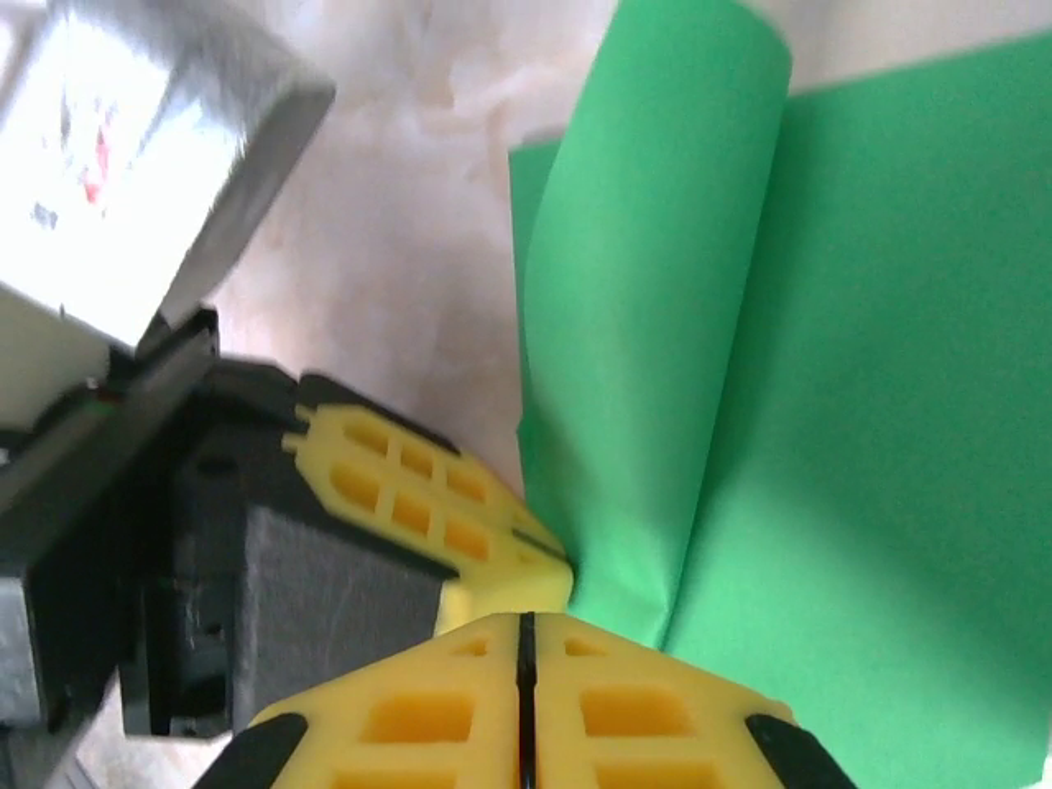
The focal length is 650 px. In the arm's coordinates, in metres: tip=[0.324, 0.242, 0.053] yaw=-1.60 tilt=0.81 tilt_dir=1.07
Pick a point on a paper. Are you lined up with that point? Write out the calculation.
Paper: pixel (822, 413)
Going straight down, the gripper lands at: (671, 570)
Offset right in the picture ≈ 0.025 m
Offset up in the picture ≈ 0.032 m
Picture right, in the arm's axes = (cos(yaw), sin(yaw)) = (cos(-1.60), sin(-1.60)) = (-0.029, -1.000)
Picture up, in the arm's axes = (-sin(yaw), cos(yaw)) = (1.000, -0.029)
Move = offset right × picture right + offset up × picture up = 0.025 × (-0.029, -1.000) + 0.032 × (1.000, -0.029) = (0.031, -0.026) m
Target = tip + move = (0.324, 0.242) + (0.031, -0.026) = (0.355, 0.216) m
Length of the move = √(0.031² + (-0.026)²) = 0.040 m
Lined up (within 0.02 m)? 0.040 ≥ 0.02, so no
